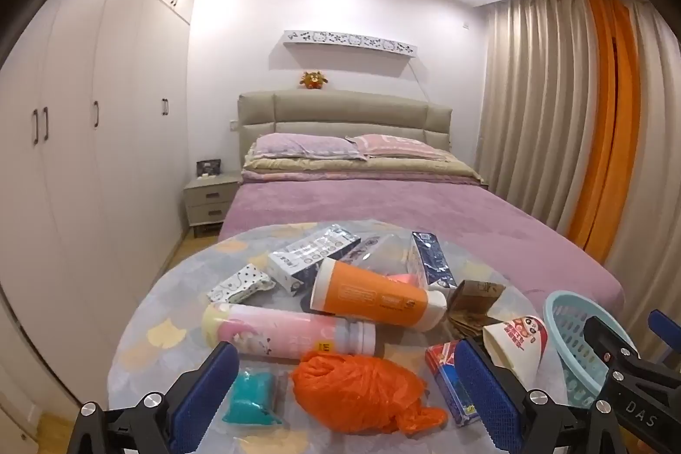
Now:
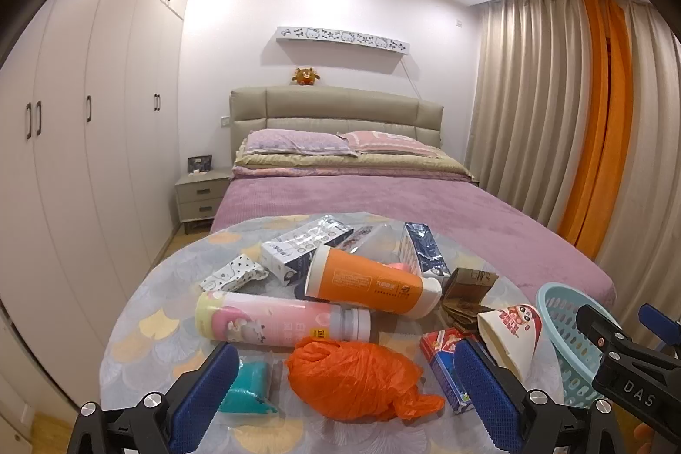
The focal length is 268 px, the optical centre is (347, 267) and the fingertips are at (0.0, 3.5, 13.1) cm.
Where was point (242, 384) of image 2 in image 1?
[248, 396]
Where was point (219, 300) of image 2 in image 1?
[225, 313]
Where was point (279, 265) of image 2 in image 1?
[286, 276]
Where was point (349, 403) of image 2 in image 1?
[352, 417]
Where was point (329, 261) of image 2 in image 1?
[334, 276]
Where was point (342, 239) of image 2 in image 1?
[349, 249]
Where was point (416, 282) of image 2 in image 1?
[421, 296]
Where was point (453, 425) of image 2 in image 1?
[455, 437]
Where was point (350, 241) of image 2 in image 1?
[357, 252]
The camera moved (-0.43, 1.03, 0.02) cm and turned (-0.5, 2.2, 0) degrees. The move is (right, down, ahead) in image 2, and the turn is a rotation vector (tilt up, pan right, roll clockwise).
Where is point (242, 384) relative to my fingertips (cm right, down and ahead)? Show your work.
Same point in image 1: (248, 396)
Lens distortion: too large to triangulate
Depth by eye ≈ 18.7 cm
Right of the camera ≈ -8.4 cm
Down from the camera ≈ 9.3 cm
Offset = (right, down, depth) - fingertips = (-8.4, 9.3, 18.7) - (0.0, 3.5, 13.1) = (-8.4, 5.8, 5.6) cm
Between the fingers? no
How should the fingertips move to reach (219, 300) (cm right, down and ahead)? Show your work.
Same point in image 1: (225, 313)
Lens distortion: too large to triangulate
Depth by eye ≈ 22.9 cm
Right of the camera ≈ -12.0 cm
Down from the camera ≈ 3.1 cm
Offset = (right, down, depth) - fingertips = (-12.0, 3.1, 22.9) - (0.0, 3.5, 13.1) = (-12.0, -0.4, 9.8) cm
Between the fingers? no
